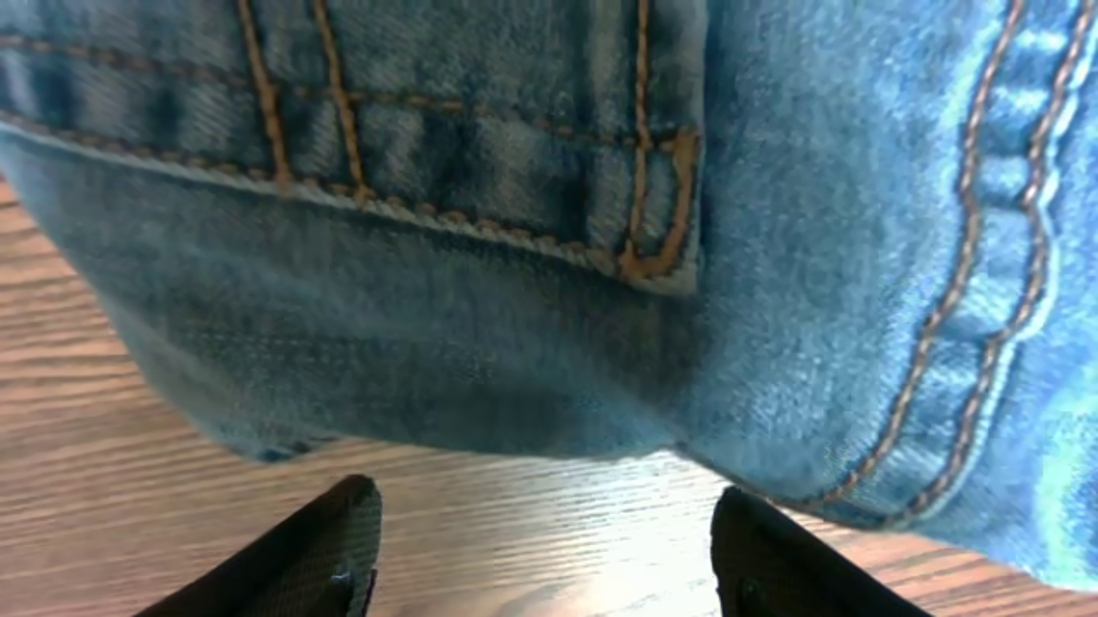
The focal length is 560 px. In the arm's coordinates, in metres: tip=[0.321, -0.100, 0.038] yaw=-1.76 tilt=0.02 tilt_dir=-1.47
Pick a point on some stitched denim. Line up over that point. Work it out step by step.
Stitched denim: at (567, 257)
Spot straight below the gripper: (544, 386)
Error right in the picture: about 0.004 m
Error up in the picture: about 0.030 m
Picture right, in the arm's axes = (cos(yaw), sin(yaw)) = (cos(-1.76), sin(-1.76)) = (-0.188, -0.982)
Picture up, in the arm's axes = (-sin(yaw), cos(yaw)) = (0.982, -0.188)
Move = error right * picture right + error up * picture up = 0.004 * (-0.188, -0.982) + 0.030 * (0.982, -0.188) = (0.029, -0.010) m
Target = tip + move = (0.321, -0.100) + (0.029, -0.010) = (0.350, -0.110) m
Length of the move = sqrt(0.029^2 + (-0.010)^2) = 0.031 m
Lined up already (within 0.02 m)? 0.031 >= 0.02, so no
